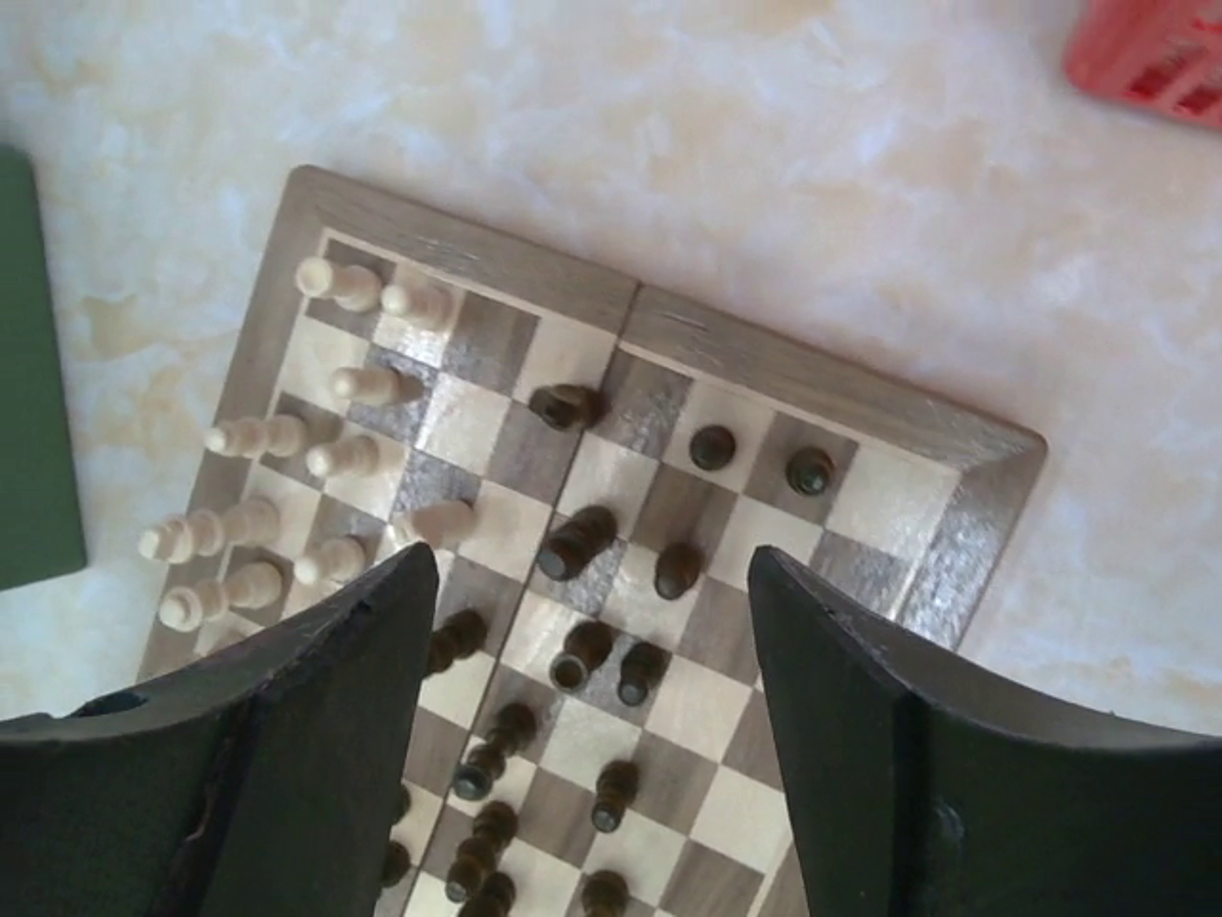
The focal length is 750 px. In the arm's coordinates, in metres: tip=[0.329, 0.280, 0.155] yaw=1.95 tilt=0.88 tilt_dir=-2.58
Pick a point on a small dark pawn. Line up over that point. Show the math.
Small dark pawn: at (516, 726)
Where the gripper would land: (664, 519)
Gap right in the picture ≈ -0.052 m
Gap up in the picture ≈ -0.076 m
Picture right, in the arm's axes = (cos(yaw), sin(yaw)) = (cos(1.95), sin(1.95)) = (-0.370, 0.929)
Picture up, in the arm's axes = (-sin(yaw), cos(yaw)) = (-0.929, -0.370)
Move = gap right * picture right + gap up * picture up = -0.052 * (-0.370, 0.929) + (-0.076) * (-0.929, -0.370) = (0.090, -0.020) m
New position = tip + move = (0.329, 0.280) + (0.090, -0.020) = (0.419, 0.260) m
Length of the move = sqrt(0.090^2 + (-0.020)^2) = 0.092 m
Lined up already (within 0.02 m)? 0.092 >= 0.02, so no
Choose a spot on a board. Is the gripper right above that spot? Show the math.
Board: at (909, 526)
Where the gripper would land: (664, 519)
Gap right in the picture ≈ 0.082 m
Gap up in the picture ≈ 0.000 m
Picture right, in the arm's axes = (cos(yaw), sin(yaw)) = (cos(1.95), sin(1.95)) = (-0.370, 0.929)
Picture up, in the arm's axes = (-sin(yaw), cos(yaw)) = (-0.929, -0.370)
Move = gap right * picture right + gap up * picture up = 0.082 * (-0.370, 0.929) + 0.000 * (-0.929, -0.370) = (-0.030, 0.076) m
New position = tip + move = (0.329, 0.280) + (-0.030, 0.076) = (0.299, 0.356) m
Length of the move = sqrt((-0.030)^2 + 0.076^2) = 0.082 m
Lined up (within 0.02 m)? 0.082 >= 0.02, so no
